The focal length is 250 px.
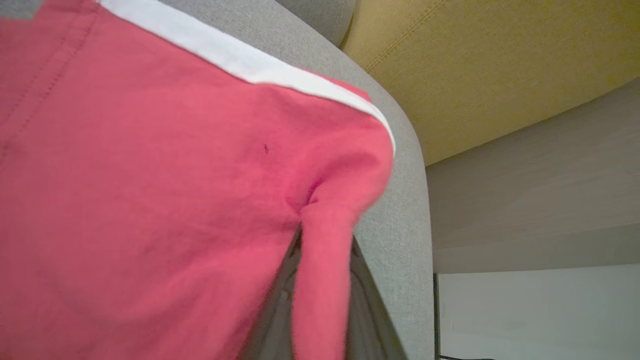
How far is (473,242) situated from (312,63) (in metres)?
0.420

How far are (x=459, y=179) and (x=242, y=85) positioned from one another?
0.475 metres

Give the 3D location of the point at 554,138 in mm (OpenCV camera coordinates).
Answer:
(371, -99, 375)

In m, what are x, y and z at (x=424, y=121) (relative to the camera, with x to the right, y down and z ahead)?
(0.176, -0.134, 0.414)

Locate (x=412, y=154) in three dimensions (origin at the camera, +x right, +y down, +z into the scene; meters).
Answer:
(0.120, -0.061, 0.320)

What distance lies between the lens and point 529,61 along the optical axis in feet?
0.973

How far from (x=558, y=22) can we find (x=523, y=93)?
10.2 centimetres

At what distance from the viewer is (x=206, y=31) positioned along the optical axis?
6.21 inches

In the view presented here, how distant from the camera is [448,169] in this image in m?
0.523

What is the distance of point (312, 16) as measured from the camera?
369 mm

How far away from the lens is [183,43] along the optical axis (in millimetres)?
148

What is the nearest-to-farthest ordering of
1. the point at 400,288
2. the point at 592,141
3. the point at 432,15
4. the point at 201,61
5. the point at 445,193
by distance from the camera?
the point at 201,61 → the point at 400,288 → the point at 432,15 → the point at 592,141 → the point at 445,193

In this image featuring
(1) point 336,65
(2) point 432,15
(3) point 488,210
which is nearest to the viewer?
(1) point 336,65

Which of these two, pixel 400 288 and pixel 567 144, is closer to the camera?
pixel 400 288

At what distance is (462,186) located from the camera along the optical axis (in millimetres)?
490

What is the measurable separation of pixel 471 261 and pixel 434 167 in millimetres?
220

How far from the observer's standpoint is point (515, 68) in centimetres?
30.7

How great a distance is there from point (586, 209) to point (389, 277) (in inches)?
13.14

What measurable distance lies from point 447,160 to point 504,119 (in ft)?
0.468

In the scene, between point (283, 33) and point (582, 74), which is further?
point (582, 74)

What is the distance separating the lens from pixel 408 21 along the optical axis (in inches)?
12.36

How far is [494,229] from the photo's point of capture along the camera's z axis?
1.402 ft

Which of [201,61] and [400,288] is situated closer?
[201,61]
